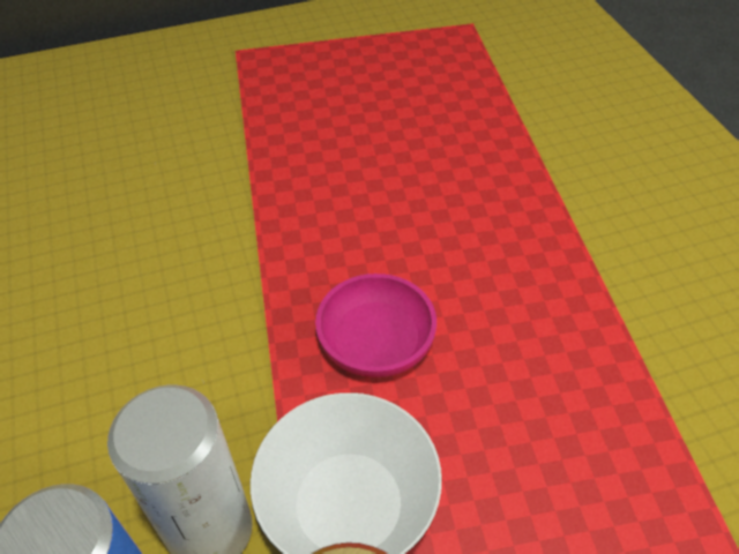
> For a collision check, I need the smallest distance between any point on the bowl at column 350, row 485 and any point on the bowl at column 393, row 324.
1.4 inches
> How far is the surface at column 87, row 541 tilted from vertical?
90 deg
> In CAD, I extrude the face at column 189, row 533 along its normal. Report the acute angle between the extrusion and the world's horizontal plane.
0 deg
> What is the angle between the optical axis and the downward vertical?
40 deg
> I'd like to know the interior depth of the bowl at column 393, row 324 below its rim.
0.7 inches
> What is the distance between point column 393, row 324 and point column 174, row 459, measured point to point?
9.3 inches
